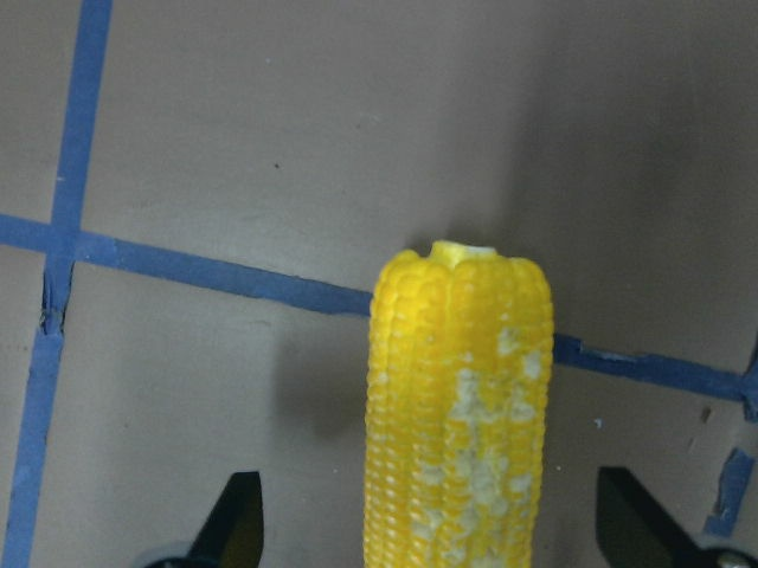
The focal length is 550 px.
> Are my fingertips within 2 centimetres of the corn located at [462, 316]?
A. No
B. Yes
A
